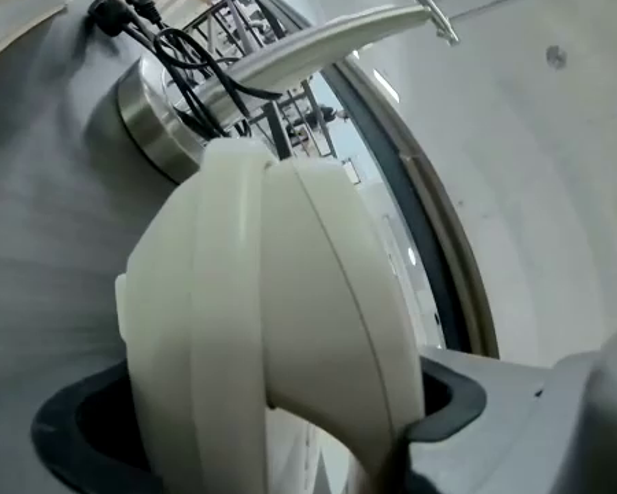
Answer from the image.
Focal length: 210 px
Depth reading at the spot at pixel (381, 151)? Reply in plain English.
That's 35.2 cm.
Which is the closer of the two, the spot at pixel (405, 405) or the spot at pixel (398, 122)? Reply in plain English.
the spot at pixel (405, 405)
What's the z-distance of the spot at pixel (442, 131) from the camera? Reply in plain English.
Maybe 323.6 cm.
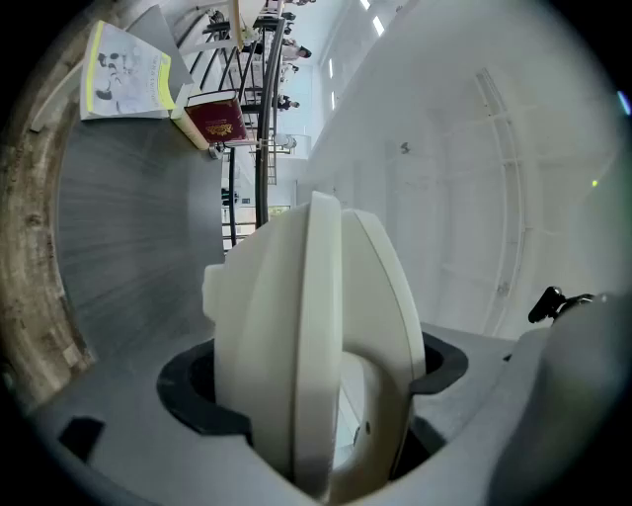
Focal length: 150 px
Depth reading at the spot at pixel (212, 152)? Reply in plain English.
That's 62.3 cm.
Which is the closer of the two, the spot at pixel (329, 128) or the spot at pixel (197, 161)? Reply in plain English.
the spot at pixel (197, 161)
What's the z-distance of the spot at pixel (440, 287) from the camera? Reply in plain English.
Maybe 226.2 cm.
